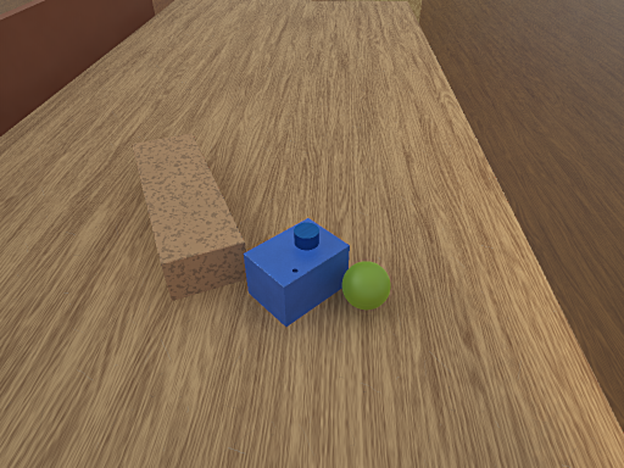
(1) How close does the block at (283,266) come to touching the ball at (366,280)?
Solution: around 0.4 centimeters
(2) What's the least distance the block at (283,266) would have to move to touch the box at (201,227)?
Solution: around 1.3 centimeters
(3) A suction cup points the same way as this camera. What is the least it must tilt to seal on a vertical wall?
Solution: around 39 deg
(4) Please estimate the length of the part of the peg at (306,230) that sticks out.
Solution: around 1.3 centimeters
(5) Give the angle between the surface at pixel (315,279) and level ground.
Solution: around 90 deg
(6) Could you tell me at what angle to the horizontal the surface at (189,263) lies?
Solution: around 89 deg
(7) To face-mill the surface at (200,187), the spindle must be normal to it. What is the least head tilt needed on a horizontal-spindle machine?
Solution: around 90 deg
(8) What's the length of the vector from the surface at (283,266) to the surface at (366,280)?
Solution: around 6.6 centimeters
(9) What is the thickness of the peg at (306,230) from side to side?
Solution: around 2.1 centimeters
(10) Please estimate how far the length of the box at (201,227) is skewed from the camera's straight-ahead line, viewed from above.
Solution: around 23 deg
